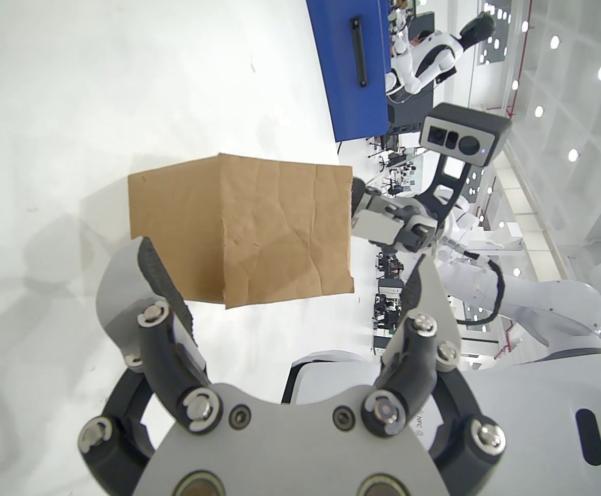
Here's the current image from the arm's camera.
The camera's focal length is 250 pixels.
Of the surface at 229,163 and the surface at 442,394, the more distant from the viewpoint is the surface at 229,163.
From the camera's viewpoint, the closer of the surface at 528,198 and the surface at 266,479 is the surface at 266,479.
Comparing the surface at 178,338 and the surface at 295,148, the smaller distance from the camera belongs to the surface at 178,338.
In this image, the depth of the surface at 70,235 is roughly 12 cm.
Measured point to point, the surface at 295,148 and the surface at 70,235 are 34 cm apart.
